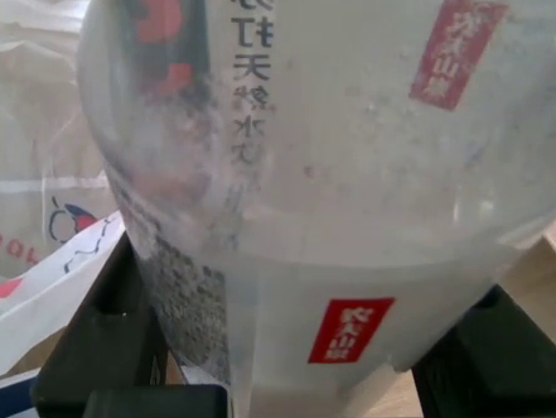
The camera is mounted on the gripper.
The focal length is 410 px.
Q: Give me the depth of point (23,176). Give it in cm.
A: Roughly 27.0 centimeters from the viewpoint.
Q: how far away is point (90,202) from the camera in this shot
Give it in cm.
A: Somewhere near 30.6 centimeters.
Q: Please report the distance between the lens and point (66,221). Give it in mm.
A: 282 millimeters or so.
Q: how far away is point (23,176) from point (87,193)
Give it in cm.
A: Approximately 4.9 centimeters.
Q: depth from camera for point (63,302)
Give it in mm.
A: 172 millimeters.
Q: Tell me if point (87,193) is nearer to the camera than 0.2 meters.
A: No
